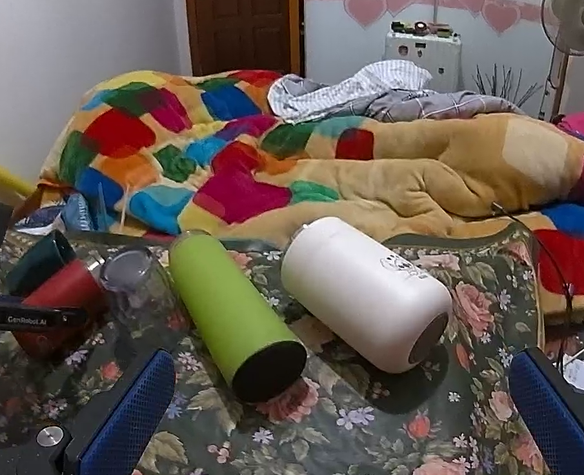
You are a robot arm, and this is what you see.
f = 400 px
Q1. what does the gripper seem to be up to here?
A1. picking up or sorting drink containers

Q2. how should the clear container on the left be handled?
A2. gently, as it may be breakable

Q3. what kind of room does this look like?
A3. it looks like a bedroom, with a bed behind a cloth-covered surface.

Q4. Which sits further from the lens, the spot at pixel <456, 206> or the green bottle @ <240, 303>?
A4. spot at pixel <456, 206>

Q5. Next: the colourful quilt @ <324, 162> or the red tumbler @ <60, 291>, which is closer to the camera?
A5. red tumbler

